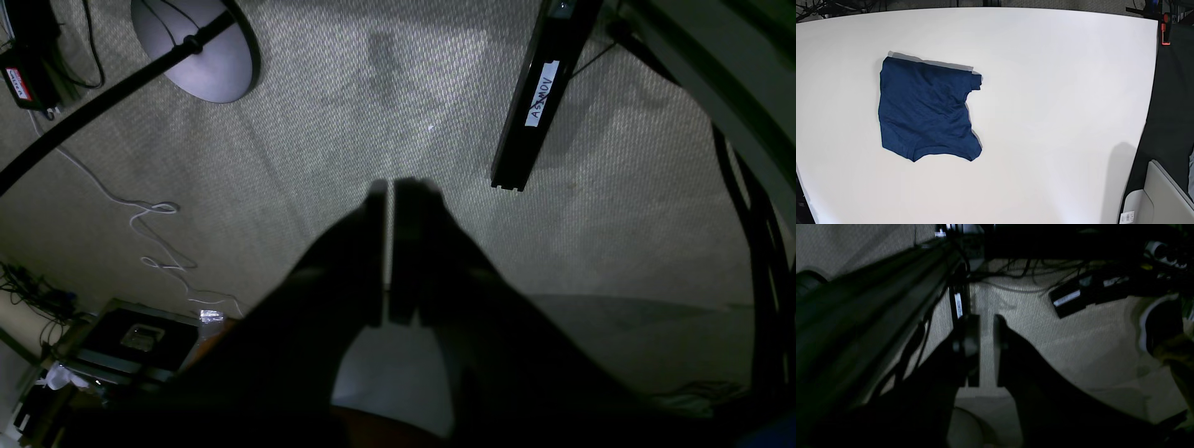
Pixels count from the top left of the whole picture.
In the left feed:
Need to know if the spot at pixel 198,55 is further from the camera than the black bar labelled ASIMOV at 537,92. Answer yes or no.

Yes.

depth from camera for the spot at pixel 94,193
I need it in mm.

About 1158 millimetres.

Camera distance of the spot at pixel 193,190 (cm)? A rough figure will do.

About 102 centimetres.

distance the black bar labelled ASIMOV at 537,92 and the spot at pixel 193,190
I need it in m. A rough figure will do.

About 0.98 metres.

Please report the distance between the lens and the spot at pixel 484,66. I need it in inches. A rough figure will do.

About 23 inches.

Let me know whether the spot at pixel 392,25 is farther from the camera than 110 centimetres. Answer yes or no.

No.

